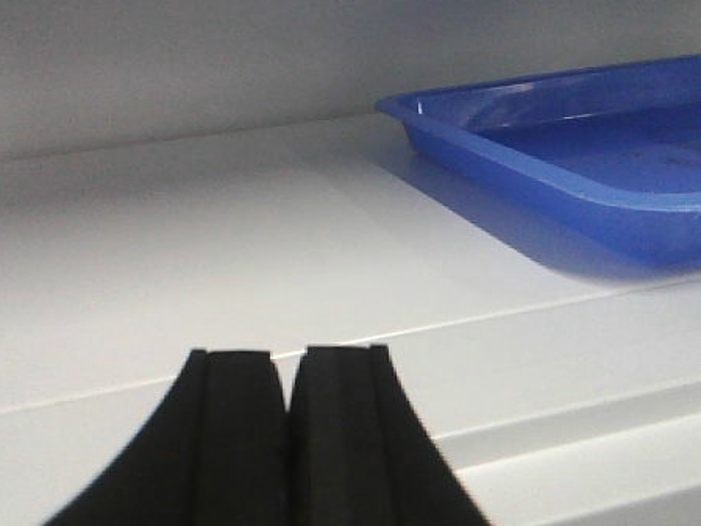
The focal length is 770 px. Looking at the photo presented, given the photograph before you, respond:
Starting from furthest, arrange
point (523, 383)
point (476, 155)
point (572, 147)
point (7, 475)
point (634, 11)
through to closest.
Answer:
point (634, 11)
point (572, 147)
point (476, 155)
point (523, 383)
point (7, 475)

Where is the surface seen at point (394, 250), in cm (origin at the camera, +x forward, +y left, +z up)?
(32.3, -1.8, 0.5)

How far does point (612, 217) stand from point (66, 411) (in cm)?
19.8

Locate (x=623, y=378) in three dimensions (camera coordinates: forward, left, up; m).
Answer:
(0.224, -0.075, -0.032)

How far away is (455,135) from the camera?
37.7 cm

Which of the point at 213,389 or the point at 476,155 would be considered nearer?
the point at 213,389

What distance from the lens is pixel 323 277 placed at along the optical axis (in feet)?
0.99

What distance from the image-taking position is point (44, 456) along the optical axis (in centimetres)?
20.1

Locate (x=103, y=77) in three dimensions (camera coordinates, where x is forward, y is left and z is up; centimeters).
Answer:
(53.3, 17.7, 13.3)

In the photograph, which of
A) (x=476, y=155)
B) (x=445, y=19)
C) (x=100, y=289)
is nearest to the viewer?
(x=100, y=289)

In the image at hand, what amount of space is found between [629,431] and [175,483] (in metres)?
0.16

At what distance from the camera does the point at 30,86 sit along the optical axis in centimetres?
51.8

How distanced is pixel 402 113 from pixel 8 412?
0.28m

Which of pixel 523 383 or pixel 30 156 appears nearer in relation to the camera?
pixel 523 383

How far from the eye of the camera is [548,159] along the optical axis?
1.429 ft

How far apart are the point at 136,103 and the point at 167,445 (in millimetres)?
498

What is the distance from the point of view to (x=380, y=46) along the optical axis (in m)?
0.59

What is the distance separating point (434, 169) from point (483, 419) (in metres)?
0.24

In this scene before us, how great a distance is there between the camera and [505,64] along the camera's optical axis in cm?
63.1

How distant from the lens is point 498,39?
0.62m

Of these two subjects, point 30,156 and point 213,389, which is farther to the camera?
point 30,156

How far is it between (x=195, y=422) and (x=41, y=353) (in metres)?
0.18

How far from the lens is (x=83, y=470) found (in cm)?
19.5
